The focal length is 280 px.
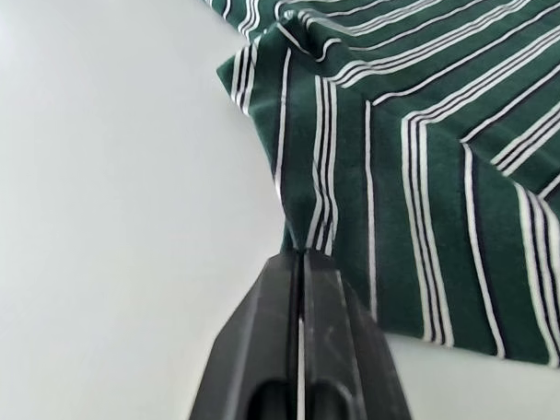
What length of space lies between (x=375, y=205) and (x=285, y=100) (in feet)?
0.213

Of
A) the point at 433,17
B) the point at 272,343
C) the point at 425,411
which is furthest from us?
the point at 433,17

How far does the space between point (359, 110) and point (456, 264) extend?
84 mm

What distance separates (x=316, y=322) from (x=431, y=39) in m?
0.190

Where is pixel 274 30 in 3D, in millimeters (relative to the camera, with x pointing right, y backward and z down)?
(-2, -155, -94)

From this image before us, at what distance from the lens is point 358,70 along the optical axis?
152mm

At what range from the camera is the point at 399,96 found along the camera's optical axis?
147mm

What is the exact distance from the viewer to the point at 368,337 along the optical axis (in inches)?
2.30

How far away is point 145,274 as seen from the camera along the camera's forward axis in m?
0.109

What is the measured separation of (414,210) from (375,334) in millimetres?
74

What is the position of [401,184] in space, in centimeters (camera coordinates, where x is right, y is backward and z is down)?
(5.3, -12.2, -1.1)

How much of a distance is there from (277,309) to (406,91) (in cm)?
13.9

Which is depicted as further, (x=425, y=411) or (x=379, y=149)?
(x=379, y=149)

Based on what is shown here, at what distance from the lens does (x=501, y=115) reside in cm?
14.6

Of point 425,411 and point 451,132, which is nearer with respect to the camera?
point 425,411

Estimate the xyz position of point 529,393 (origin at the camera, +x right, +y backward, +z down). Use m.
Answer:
(0.091, -0.092, 0.067)

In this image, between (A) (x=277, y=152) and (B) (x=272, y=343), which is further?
(A) (x=277, y=152)

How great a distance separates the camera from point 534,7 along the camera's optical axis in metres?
0.189

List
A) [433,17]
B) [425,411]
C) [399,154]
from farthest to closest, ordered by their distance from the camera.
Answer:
[433,17], [399,154], [425,411]

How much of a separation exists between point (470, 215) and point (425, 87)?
0.078 metres

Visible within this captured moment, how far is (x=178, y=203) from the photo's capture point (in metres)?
0.126

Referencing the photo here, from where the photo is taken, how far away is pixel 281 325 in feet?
0.195

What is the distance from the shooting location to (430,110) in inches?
5.67
